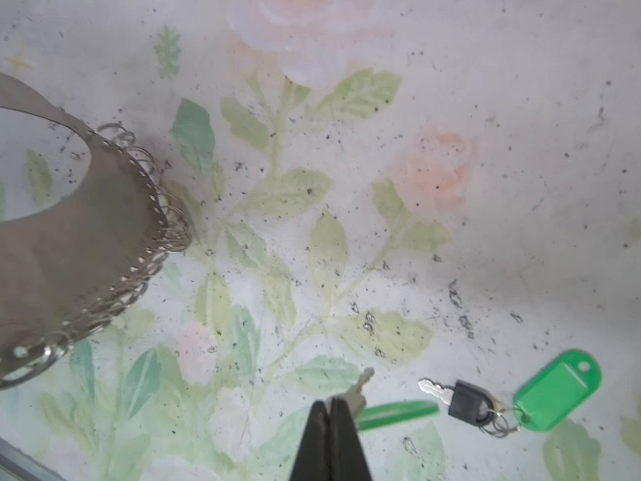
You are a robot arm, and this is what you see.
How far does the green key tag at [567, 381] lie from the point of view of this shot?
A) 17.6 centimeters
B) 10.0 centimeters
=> A
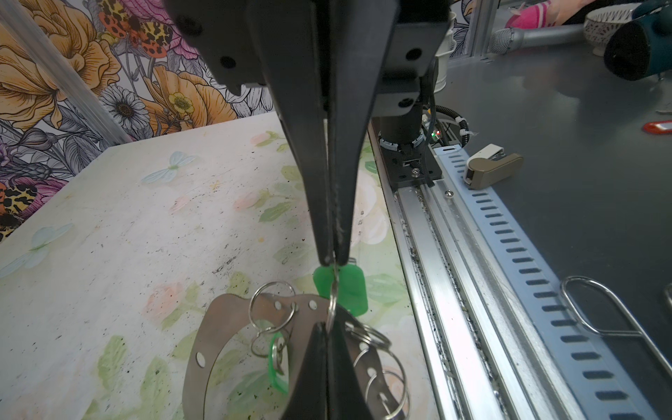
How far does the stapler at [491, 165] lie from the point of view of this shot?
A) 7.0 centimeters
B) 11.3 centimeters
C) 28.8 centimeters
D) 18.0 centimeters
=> C
